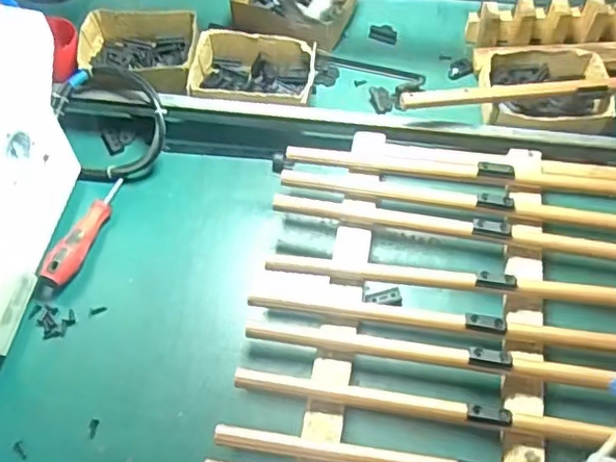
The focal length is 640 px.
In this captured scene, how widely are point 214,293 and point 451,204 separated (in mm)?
256

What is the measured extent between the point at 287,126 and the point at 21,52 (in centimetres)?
28.4

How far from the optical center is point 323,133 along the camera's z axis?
2.322ft

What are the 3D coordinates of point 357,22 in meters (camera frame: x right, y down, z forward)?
(0.065, -0.274, 0.841)

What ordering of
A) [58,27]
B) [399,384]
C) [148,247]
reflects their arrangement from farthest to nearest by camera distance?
1. [58,27]
2. [148,247]
3. [399,384]

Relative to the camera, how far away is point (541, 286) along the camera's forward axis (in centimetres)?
59.9

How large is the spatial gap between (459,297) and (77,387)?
0.39 m

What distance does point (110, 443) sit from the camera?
581 millimetres

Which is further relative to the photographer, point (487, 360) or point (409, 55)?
point (409, 55)

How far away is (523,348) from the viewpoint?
571 millimetres

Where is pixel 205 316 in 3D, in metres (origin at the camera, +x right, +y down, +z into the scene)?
(-0.104, 0.087, 0.648)

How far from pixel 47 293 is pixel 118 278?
0.07 meters

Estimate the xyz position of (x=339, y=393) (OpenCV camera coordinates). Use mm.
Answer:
(28, 142, 557)

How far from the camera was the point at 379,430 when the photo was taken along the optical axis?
0.56 meters

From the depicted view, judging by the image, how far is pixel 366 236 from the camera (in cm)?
62.6

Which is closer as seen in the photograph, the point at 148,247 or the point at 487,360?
the point at 487,360

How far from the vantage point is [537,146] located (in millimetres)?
696

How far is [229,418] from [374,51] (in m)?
0.49

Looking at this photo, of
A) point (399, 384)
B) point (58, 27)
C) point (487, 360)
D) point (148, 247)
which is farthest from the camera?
point (58, 27)

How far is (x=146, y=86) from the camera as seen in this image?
0.70m

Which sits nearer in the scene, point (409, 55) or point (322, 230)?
point (322, 230)

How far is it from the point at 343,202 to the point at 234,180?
0.470ft

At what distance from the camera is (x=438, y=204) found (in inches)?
25.18
